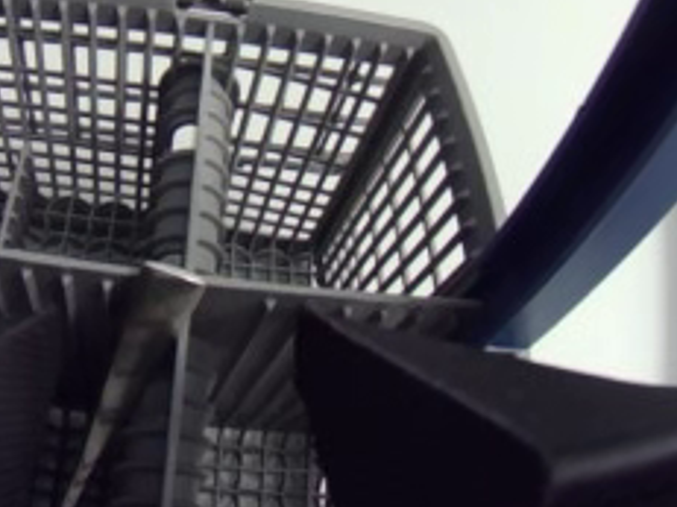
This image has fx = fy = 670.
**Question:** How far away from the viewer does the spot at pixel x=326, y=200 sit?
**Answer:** 10.3 inches

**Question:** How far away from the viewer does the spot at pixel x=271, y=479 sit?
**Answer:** 8.3 inches

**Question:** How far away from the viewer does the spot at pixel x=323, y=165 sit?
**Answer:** 9.2 inches

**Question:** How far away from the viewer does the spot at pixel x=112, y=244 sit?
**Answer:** 9.2 inches

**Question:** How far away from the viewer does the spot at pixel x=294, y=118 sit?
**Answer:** 8.3 inches

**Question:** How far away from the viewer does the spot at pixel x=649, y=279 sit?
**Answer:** 12.0 inches

